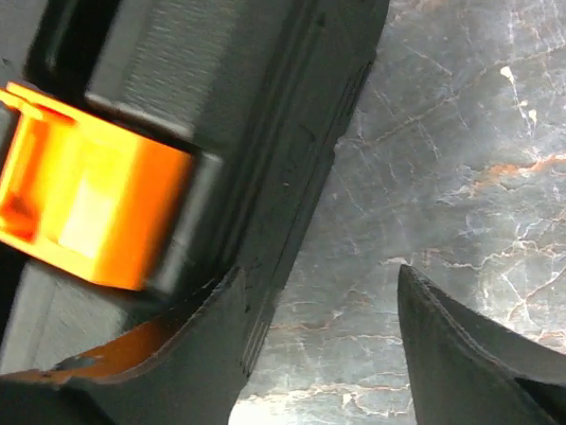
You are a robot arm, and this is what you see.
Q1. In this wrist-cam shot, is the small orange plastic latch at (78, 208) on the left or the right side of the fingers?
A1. left

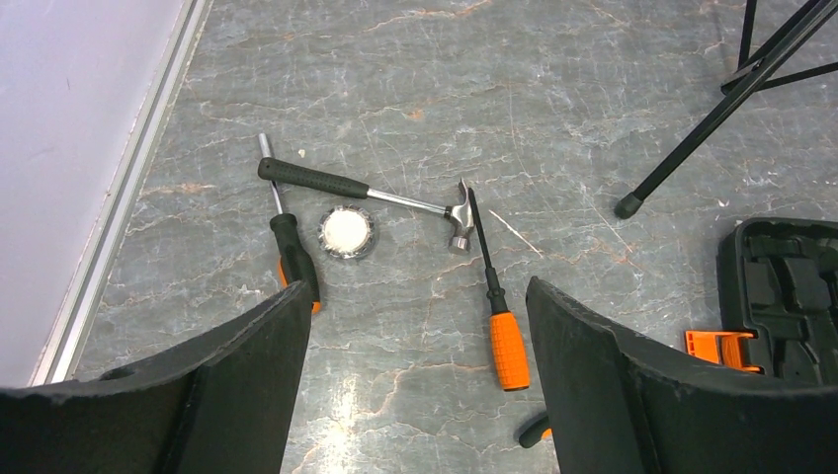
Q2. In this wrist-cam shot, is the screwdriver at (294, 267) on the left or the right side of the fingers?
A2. left

